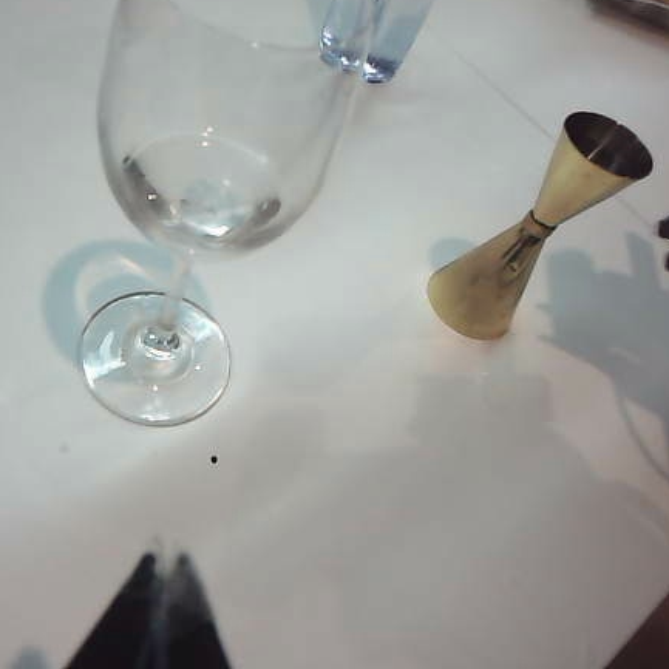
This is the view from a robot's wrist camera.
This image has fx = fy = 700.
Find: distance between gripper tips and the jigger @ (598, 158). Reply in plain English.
Distance is 0.305 m.
